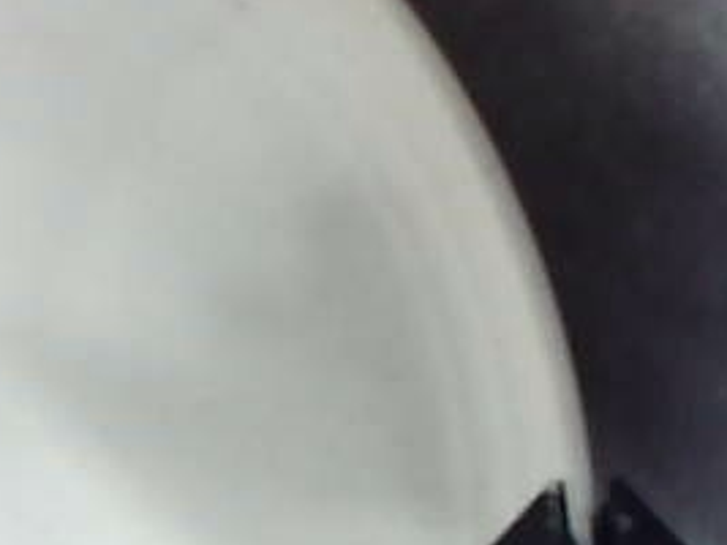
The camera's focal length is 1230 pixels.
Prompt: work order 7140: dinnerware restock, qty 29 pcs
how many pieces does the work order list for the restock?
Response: it lists 29 pieces.

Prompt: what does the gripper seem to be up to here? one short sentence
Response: it seems to be gripping or about to grip the rim of a pale, round-edged object that looks like a plate.

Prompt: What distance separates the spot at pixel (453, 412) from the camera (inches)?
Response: Roughly 6.4 in.

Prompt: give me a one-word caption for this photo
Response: closeup

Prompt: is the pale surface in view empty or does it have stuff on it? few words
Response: looks empty in view

